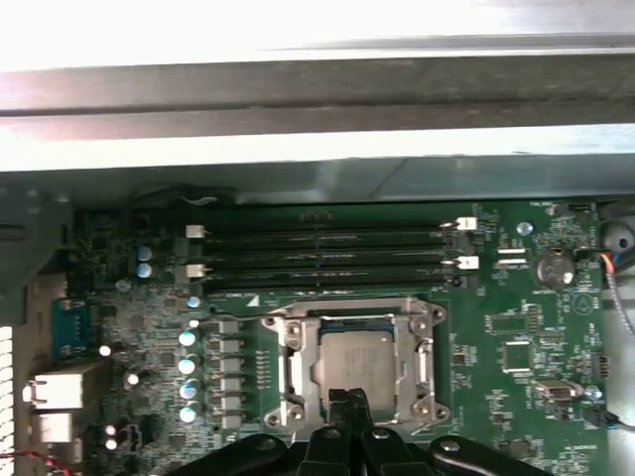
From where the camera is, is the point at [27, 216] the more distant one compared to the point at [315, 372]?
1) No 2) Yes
1
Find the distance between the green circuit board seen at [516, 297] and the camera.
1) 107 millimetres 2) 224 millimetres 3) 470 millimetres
2
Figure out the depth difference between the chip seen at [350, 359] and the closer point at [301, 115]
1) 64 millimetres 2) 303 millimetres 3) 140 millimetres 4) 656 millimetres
3
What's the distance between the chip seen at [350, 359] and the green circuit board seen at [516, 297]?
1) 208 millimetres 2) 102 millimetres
2
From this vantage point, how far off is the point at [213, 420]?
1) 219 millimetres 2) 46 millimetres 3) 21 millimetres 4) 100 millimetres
1
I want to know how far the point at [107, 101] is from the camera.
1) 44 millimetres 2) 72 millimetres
2
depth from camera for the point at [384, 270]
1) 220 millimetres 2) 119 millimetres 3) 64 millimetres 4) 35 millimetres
1
